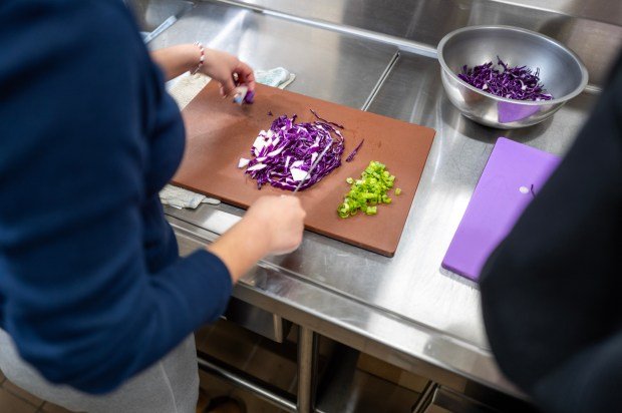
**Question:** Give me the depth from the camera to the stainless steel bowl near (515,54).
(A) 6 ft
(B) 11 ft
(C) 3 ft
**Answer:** A

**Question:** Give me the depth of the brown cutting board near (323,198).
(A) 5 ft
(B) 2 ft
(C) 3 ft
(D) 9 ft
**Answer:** A

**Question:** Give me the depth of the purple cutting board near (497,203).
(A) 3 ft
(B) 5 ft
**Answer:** B

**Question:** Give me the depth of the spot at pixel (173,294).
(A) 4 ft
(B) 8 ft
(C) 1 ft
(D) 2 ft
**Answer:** A

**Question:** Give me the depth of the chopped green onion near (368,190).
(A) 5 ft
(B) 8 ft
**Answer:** A

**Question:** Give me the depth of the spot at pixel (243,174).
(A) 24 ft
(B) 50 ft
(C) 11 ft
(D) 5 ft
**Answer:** D

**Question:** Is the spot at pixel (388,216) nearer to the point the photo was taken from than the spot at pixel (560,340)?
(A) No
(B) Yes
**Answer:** A

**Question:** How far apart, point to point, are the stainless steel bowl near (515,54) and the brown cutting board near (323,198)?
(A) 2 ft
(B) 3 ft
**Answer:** A

